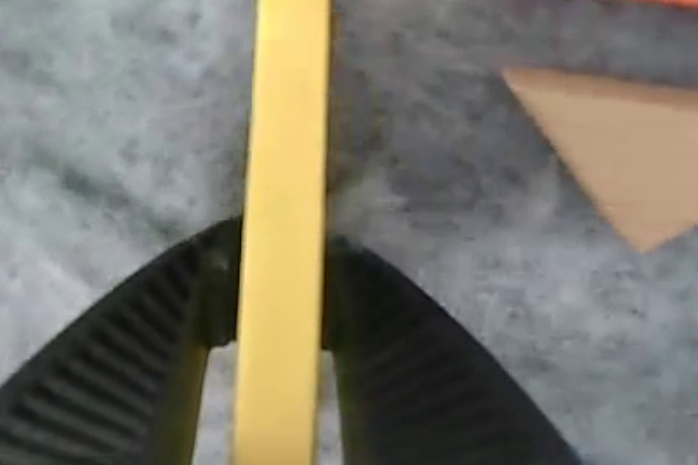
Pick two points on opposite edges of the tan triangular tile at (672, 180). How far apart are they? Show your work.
True size ≈ 2.1 cm
Edge pixels: (664, 241), (685, 90)
Size in the image = √((685 − 664)² + (241 − 90)²) = 152 px
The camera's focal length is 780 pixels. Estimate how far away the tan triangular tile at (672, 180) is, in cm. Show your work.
Distance = focal length × true size / size in the image = 780 × 2.1 / 152 = 10.8 cm
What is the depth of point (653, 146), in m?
0.103
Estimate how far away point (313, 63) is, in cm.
9.6
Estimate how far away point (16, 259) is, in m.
0.122
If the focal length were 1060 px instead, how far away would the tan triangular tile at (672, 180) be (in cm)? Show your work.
Distance = focal length × true size / size in the image = 1060 × 2.1 / 152 = 14.6 cm
